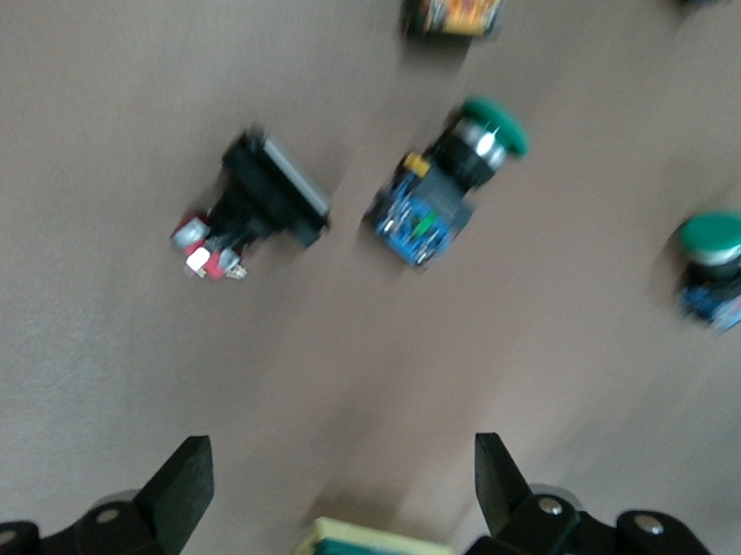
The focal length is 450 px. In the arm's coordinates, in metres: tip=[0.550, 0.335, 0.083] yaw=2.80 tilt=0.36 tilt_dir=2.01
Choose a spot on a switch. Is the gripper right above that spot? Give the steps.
Switch: at (424, 217)
Going straight down, the gripper lands at: (310, 337)
Gap right in the picture ~ 0.051 m
Gap up in the picture ~ 0.067 m
Picture right, in the arm's axes = (cos(yaw), sin(yaw)) = (cos(2.80), sin(2.80)) = (-0.942, 0.335)
Picture up, in the arm's axes = (-sin(yaw), cos(yaw)) = (-0.335, -0.942)
Move = gap right * picture right + gap up * picture up = 0.051 * (-0.942, 0.335) + 0.067 * (-0.335, -0.942) = (-0.070, -0.046) m
Goal = tip + move = (0.550, 0.335) + (-0.070, -0.046) = (0.480, 0.289) m
Distance to move = sqrt((-0.070)**2 + (-0.046)**2) = 0.084 m
Lined up (within 0.02 m)? 0.084 >= 0.02, so no
